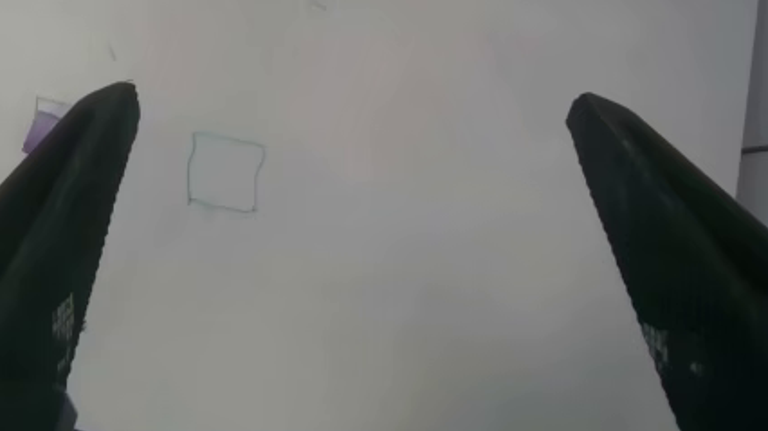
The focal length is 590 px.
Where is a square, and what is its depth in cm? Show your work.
Pixel: (226, 161)
Edges: (187, 165), (256, 178)
Span in the image = √((256 − 187)² + (178 − 165)²) = 70 px
Physical span ≈ 4.8 cm
Depth = focal length × physical span ÷ span in the image = 590 × 4.8 ÷ 70 = 40.5 cm
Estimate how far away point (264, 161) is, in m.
0.41
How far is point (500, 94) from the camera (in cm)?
41.7
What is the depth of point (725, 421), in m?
0.08
